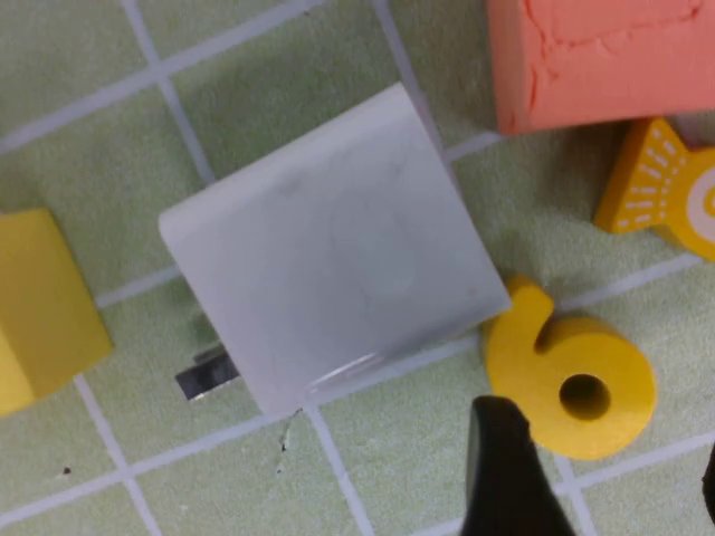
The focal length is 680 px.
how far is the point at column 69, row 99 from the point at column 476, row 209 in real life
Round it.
9 centimetres.

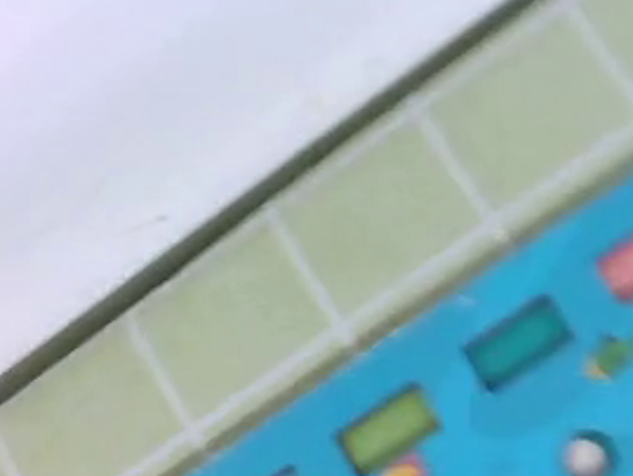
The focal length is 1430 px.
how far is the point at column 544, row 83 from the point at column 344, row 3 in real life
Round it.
6 centimetres.

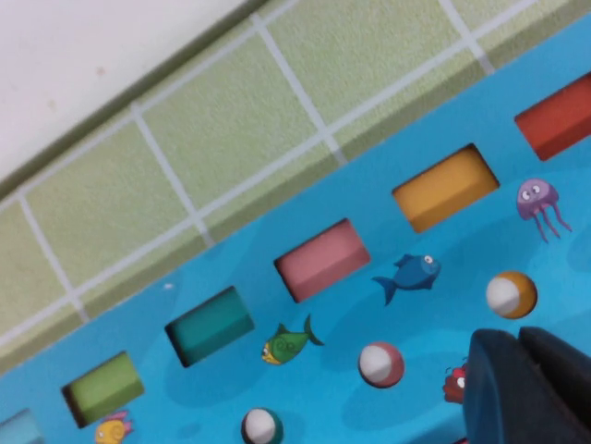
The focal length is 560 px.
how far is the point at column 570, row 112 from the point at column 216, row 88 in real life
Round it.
11 centimetres.

